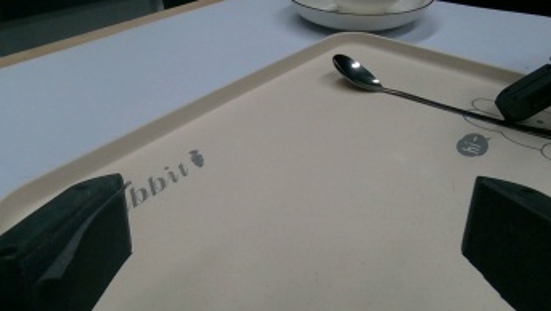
Distance of the spoon located at <359, 72> from the lens in cm? Answer: 33.7 cm
Depth to the spot at <105, 234>, please. (Unit: cm) Answer: 7.2 cm
Out of the spot at <392, 8> and the spot at <270, 169>, which one is the farther away? Answer: the spot at <392, 8>
From where this photo was taken, how far away is the spot at <346, 40> in cm? Answer: 42.5 cm
So which is further, the spot at <338, 178> or the spot at <285, 95>? Answer: the spot at <285, 95>
What's the 3D distance the spoon located at <359, 72> to the spot at <105, 234> in cm? Answer: 30.4 cm
How much distance separates the camera from the spot at <146, 266> in cm? Answer: 18.1 cm
